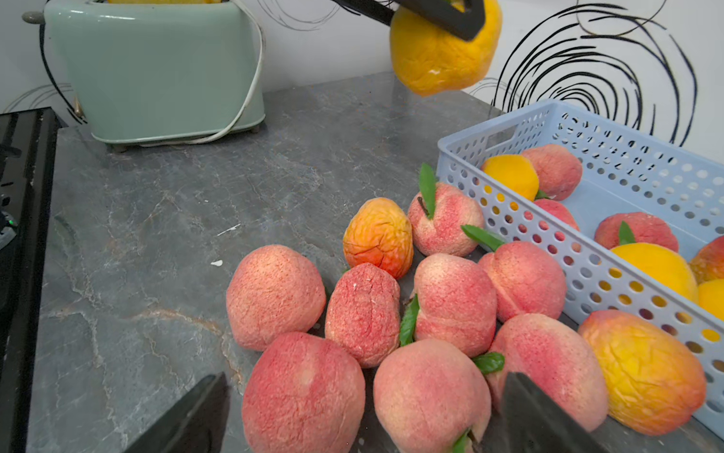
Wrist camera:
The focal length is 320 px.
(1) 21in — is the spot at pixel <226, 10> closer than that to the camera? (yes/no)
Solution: Yes.
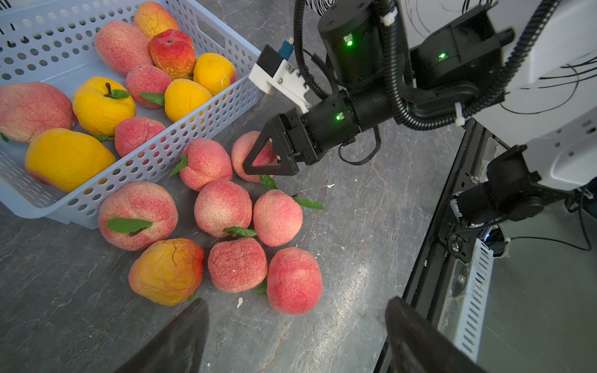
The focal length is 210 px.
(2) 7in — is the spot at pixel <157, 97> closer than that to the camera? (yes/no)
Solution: No.
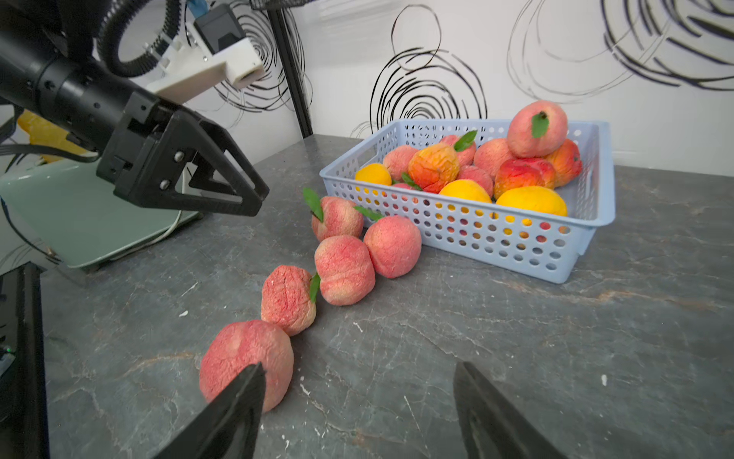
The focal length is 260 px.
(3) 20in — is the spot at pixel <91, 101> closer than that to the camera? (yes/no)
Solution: Yes.
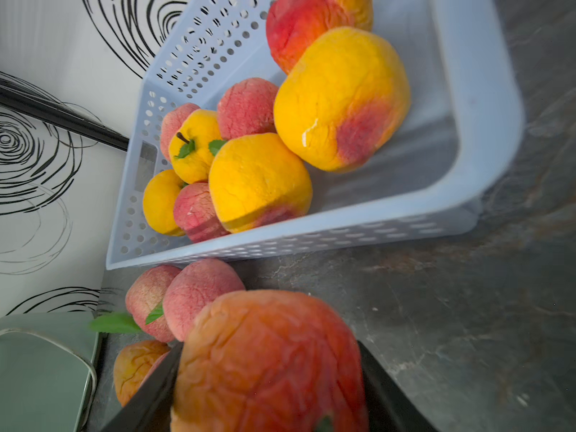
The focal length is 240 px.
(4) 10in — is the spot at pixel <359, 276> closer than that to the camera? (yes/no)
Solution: Yes.
